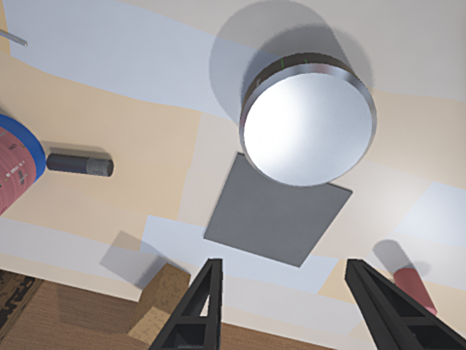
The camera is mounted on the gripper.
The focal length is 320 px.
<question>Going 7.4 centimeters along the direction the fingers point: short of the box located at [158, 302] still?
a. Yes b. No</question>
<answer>a. Yes</answer>
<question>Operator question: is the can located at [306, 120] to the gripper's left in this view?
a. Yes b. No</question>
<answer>b. No</answer>
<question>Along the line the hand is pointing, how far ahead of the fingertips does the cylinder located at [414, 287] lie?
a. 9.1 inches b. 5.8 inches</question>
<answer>b. 5.8 inches</answer>
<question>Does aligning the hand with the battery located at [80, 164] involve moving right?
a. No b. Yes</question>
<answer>a. No</answer>
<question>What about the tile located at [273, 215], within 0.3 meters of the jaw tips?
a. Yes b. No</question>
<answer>a. Yes</answer>
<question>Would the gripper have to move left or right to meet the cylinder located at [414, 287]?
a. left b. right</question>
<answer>b. right</answer>
